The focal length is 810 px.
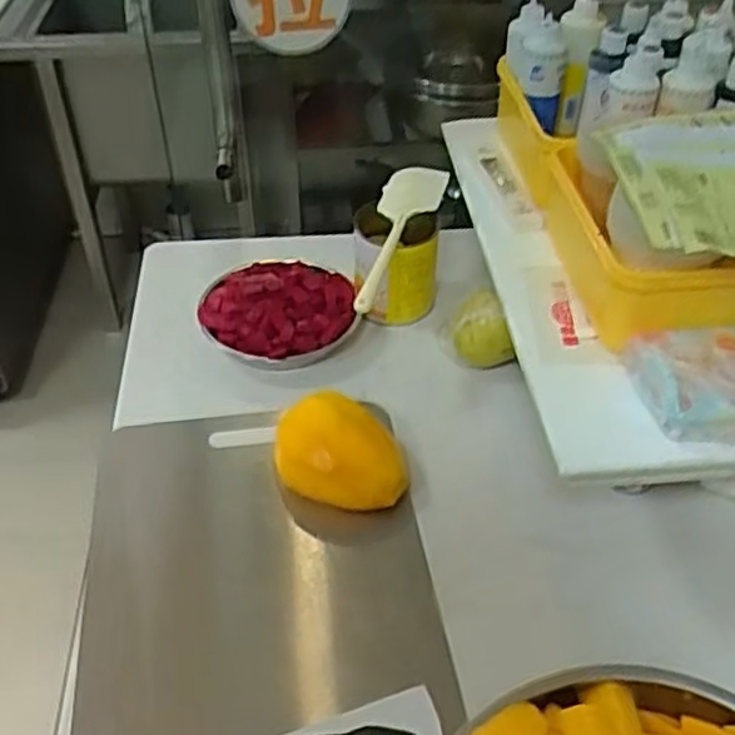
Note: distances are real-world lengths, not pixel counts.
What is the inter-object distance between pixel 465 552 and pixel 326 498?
0.451 feet

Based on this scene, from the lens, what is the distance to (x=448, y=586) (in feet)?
2.325

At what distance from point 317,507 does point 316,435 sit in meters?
0.069

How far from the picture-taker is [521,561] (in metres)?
0.725

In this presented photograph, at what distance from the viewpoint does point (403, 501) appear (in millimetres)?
759

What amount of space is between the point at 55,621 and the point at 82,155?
4.065 feet

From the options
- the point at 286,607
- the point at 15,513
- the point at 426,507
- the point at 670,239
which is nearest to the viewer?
the point at 670,239

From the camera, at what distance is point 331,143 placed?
7.085 ft

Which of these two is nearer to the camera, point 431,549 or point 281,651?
point 281,651

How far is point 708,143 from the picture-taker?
2.335 ft

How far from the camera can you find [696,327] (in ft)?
2.207

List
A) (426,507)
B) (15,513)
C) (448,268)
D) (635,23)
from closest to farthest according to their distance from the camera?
1. (426,507)
2. (635,23)
3. (448,268)
4. (15,513)

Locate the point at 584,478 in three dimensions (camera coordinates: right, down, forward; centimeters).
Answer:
(16.4, 8.5, 61.2)

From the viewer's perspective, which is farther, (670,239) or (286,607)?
(286,607)

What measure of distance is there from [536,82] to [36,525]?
1.545 meters

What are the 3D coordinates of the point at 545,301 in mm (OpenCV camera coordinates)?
(167, -62, 758)

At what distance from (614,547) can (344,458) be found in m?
0.257

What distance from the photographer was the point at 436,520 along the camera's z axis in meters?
0.761

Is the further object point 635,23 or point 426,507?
point 635,23

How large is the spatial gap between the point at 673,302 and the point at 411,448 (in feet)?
0.992

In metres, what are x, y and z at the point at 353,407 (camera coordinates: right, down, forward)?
(-0.013, 0.039, 0.785)

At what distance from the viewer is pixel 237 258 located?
3.311ft

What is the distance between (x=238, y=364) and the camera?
0.886 meters
